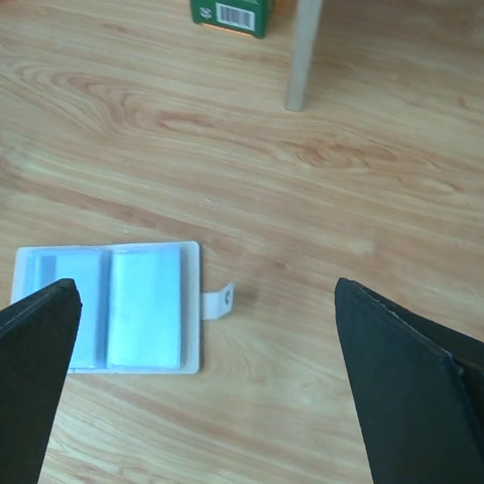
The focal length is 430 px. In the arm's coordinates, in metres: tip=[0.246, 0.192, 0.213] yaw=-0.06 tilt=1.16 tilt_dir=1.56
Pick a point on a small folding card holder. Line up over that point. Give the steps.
Small folding card holder: at (137, 279)
Going straight down, the gripper lands at: (228, 332)
Offset right in the picture ~ -0.072 m
Offset up in the picture ~ 0.041 m
Picture right, in the arm's axes = (cos(yaw), sin(yaw)) = (cos(-0.06), sin(-0.06)) = (0.998, -0.060)
Picture up, in the arm's axes = (-sin(yaw), cos(yaw)) = (0.060, 0.998)
Move = offset right * picture right + offset up * picture up = -0.072 * (0.998, -0.060) + 0.041 * (0.060, 0.998) = (-0.069, 0.045) m
Target = tip + move = (0.246, 0.192) + (-0.069, 0.045) = (0.177, 0.237) m
Distance to move = sqrt((-0.069)**2 + 0.045**2) = 0.082 m
Lined up to begin with (within 0.02 m)? 0.082 >= 0.02, so no
